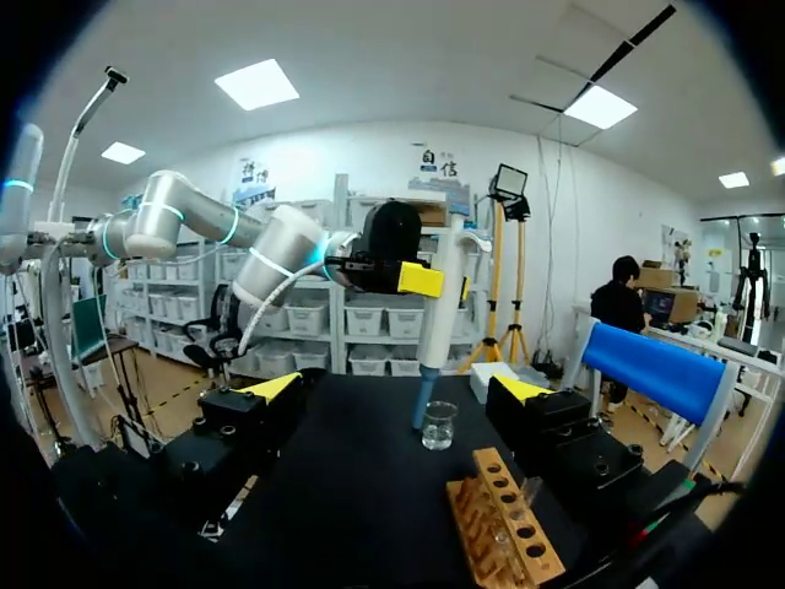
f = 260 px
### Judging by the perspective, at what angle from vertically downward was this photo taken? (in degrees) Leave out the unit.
83

